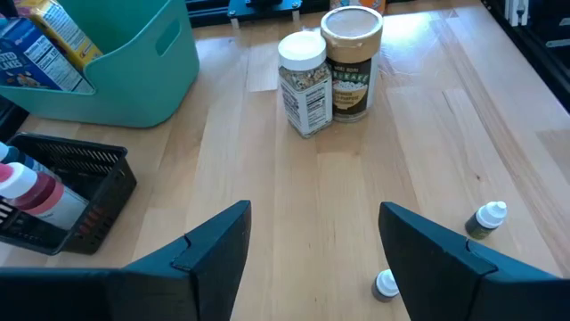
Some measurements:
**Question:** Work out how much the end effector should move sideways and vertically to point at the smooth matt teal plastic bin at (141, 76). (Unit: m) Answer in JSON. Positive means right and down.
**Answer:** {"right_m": -0.175, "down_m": -0.038}

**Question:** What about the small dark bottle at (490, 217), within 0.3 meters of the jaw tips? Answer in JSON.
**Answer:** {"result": true}

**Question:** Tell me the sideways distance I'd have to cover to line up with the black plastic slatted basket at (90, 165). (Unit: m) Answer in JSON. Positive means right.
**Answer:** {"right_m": -0.239}

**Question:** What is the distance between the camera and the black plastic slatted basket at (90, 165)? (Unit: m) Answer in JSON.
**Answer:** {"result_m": 0.330}

